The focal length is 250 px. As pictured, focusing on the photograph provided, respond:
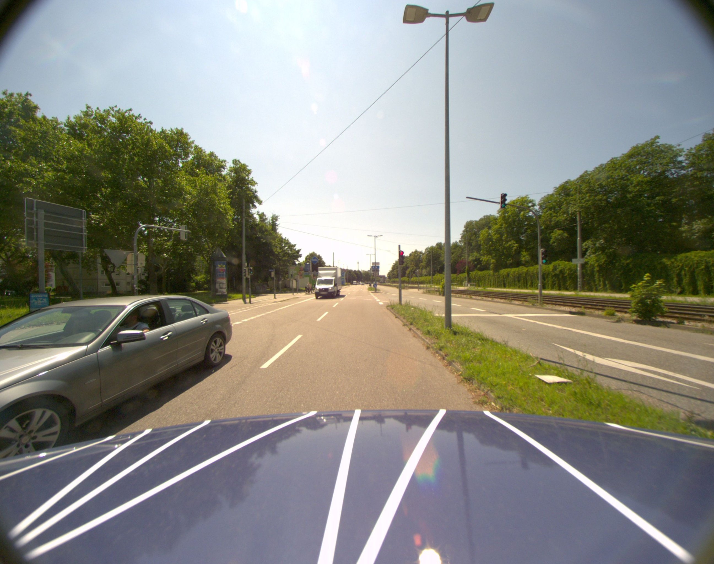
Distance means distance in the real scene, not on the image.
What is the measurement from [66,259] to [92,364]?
4223cm

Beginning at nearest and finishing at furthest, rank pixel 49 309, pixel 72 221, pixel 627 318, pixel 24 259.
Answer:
pixel 627 318 < pixel 49 309 < pixel 72 221 < pixel 24 259

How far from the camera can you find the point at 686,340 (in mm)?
6901

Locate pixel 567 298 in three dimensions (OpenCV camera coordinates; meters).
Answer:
(17.11, 1.09, 20.53)

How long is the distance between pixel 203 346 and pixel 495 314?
12.4 metres

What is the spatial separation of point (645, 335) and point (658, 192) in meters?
24.9

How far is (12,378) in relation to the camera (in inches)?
91.2

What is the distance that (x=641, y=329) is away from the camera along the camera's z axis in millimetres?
8496

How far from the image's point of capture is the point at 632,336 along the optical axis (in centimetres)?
719

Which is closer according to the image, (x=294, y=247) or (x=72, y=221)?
(x=72, y=221)

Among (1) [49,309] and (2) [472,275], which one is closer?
(1) [49,309]

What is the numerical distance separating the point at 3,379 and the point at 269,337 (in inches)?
227

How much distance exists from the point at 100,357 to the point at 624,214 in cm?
3097

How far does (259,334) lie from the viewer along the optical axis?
8.46 meters

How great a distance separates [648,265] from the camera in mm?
19255

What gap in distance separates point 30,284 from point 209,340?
8833 cm

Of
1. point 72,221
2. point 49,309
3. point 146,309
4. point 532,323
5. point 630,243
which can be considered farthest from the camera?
point 630,243

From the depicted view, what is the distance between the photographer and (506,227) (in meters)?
41.3

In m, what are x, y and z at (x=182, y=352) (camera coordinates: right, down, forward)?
(-2.76, 1.06, 3.93)

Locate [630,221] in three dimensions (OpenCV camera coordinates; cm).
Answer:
(2260, -526, 2082)

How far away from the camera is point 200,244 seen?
28389 mm

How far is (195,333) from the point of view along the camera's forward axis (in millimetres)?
4330
